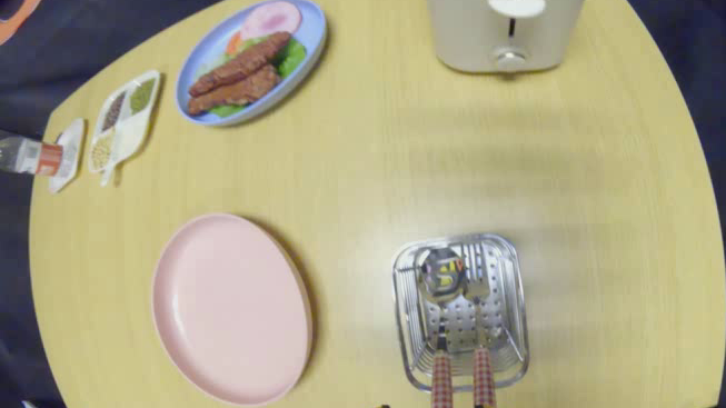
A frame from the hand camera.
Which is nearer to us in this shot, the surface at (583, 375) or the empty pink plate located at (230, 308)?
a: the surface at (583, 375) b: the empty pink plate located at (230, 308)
a
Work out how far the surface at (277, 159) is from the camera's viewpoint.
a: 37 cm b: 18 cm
a
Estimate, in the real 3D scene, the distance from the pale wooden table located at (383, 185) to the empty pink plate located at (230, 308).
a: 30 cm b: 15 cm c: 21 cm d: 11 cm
c
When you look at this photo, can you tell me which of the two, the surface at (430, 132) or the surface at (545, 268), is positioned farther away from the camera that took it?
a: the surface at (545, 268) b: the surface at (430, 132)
b
